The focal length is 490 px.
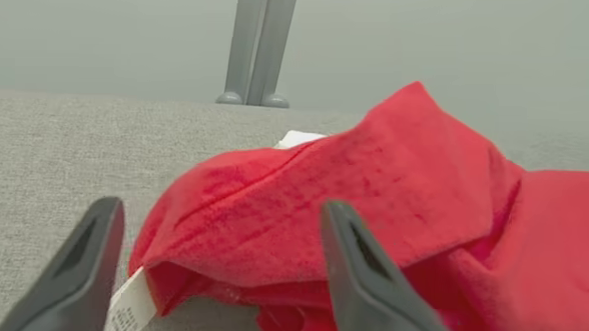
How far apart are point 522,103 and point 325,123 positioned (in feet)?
1.906

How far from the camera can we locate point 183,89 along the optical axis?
2.264 feet

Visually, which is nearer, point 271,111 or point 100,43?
point 271,111

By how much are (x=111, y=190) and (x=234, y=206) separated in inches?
5.24

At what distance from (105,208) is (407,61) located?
2.342ft

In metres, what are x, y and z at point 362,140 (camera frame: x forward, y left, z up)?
(0.149, -0.019, 0.007)

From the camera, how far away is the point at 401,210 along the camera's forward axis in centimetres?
15.2

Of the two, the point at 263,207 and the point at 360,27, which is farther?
the point at 360,27

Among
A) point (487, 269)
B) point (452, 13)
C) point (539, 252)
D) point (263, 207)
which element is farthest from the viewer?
point (452, 13)

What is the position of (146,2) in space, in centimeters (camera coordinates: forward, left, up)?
(61.2, 18.7, 20.9)

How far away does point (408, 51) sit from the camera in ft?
2.470

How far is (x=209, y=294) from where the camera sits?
190 mm

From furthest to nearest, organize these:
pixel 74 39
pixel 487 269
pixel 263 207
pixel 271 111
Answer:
pixel 74 39 > pixel 271 111 > pixel 487 269 > pixel 263 207

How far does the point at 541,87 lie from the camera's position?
851 millimetres

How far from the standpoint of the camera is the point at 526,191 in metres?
0.225

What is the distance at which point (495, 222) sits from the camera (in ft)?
0.655

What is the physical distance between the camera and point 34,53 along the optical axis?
60.2 cm

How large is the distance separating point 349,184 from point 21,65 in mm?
609

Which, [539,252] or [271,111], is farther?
[271,111]

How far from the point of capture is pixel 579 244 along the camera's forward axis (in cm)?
22.0

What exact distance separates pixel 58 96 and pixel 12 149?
9.5 cm

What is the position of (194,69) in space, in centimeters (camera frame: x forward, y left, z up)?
(67.8, 13.8, 13.5)

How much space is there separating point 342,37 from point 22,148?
52.7cm
